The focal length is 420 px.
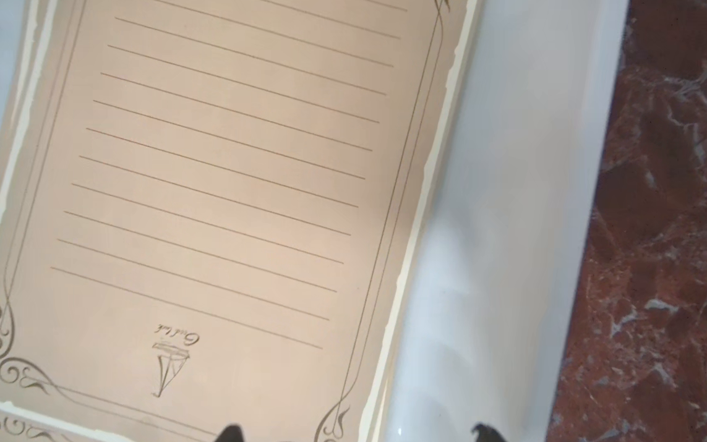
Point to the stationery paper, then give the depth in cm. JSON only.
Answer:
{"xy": [226, 141], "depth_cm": 18.5}

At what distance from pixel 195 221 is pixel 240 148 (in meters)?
0.04

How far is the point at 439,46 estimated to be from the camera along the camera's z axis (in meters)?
0.18

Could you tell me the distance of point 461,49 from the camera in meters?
0.18

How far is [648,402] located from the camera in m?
0.19

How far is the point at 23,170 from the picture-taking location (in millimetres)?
185

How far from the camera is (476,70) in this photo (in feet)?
0.59

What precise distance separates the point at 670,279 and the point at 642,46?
10.1cm

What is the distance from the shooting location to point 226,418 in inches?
7.39

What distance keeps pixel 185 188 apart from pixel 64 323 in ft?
0.26

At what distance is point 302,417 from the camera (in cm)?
18.7

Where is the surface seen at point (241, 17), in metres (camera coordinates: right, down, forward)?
(-0.050, -0.084, 0.183)

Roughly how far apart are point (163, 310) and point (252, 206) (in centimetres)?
5.8

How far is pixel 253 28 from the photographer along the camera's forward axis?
183mm

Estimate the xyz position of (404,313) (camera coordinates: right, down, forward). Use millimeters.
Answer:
(22, 37, 183)
